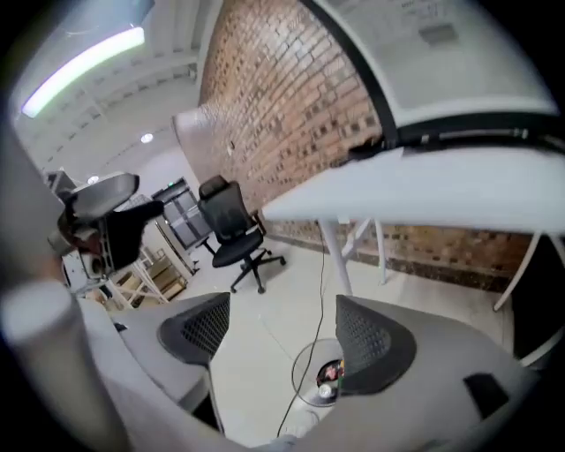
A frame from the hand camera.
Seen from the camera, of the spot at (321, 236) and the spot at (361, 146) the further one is the spot at (321, 236).
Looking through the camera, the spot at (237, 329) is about 87 cm away.
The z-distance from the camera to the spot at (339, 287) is 87 cm.
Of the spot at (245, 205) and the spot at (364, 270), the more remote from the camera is the spot at (245, 205).
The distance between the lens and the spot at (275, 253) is 172 cm.
